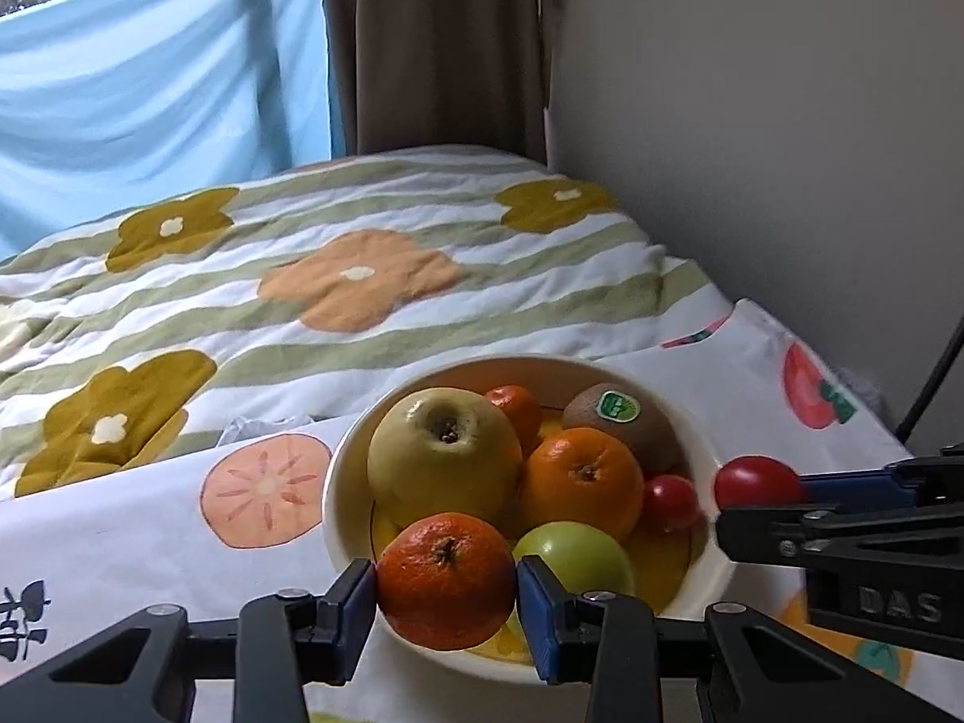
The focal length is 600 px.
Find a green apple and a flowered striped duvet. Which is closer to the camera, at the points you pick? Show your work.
Green apple: at (442, 451), depth ≈ 25.9 cm
Flowered striped duvet: at (115, 344), depth ≈ 77.8 cm
Compare the depths: 25.9 < 77.8
Answer: green apple
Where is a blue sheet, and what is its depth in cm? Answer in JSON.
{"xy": [164, 82], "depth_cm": 116.7}
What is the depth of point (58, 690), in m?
0.063
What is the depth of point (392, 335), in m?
0.753
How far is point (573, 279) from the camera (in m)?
0.812
